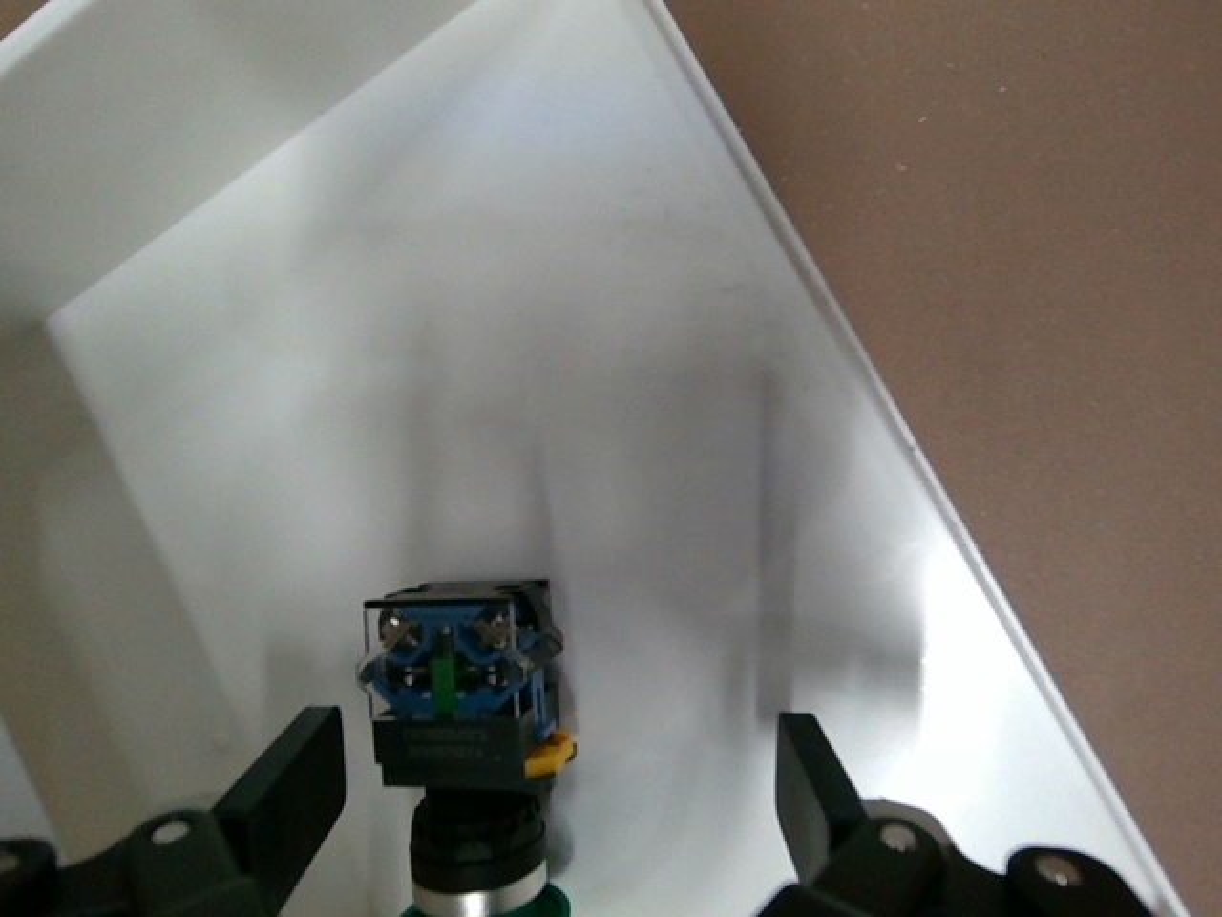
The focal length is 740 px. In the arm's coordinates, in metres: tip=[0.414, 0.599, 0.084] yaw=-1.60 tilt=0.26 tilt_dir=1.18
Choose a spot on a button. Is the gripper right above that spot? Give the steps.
Button: pixel (459, 736)
Spot straight below the gripper: (567, 730)
Offset right in the image ≈ -0.017 m
Offset up in the image ≈ 0.005 m
Image right, in the arm's axes = (cos(yaw), sin(yaw)) = (cos(-1.60), sin(-1.60)) = (-0.029, -1.000)
Image up, in the arm's axes = (-sin(yaw), cos(yaw)) = (1.000, -0.029)
Move = offset right × image right + offset up × image up = -0.017 × (-0.029, -1.000) + 0.005 × (1.000, -0.029) = (0.005, 0.017) m
Goal = tip + move = (0.414, 0.599) + (0.005, 0.017) = (0.419, 0.616) m
Distance to move = √(0.005² + 0.017²) = 0.018 m
Lined up (within 0.02 m)? 0.018 < 0.02, so yes
